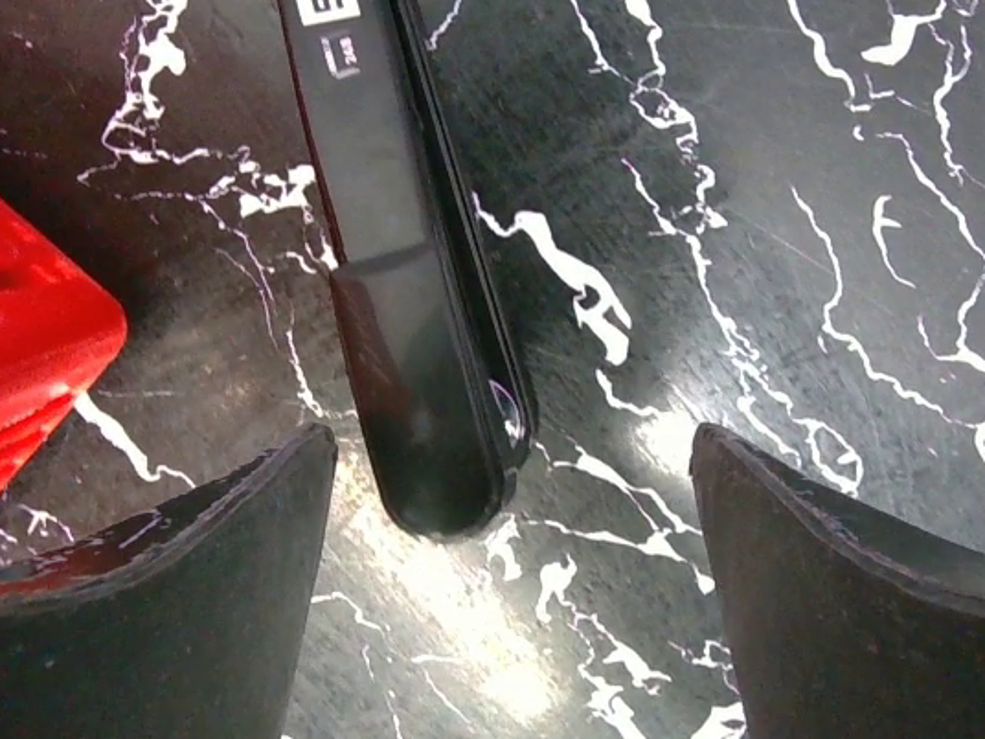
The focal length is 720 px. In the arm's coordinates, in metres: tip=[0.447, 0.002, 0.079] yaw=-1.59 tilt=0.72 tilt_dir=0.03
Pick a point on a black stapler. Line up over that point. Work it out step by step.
Black stapler: at (436, 377)
Where the gripper would land: (518, 433)
Error right in the image ≈ -0.016 m
Error up in the image ≈ 0.015 m
Image right, in the arm's axes = (cos(yaw), sin(yaw)) = (cos(-1.59), sin(-1.59)) = (-0.019, -1.000)
Image up, in the arm's axes = (-sin(yaw), cos(yaw)) = (1.000, -0.019)
Move = error right * image right + error up * image up = -0.016 * (-0.019, -1.000) + 0.015 * (1.000, -0.019) = (0.015, 0.016) m
New position = tip + move = (0.447, 0.002) + (0.015, 0.016) = (0.462, 0.018) m
Length of the move = sqrt(0.015^2 + 0.016^2) = 0.022 m
Lined up before the move (within 0.02 m)? 0.022 >= 0.02, so no
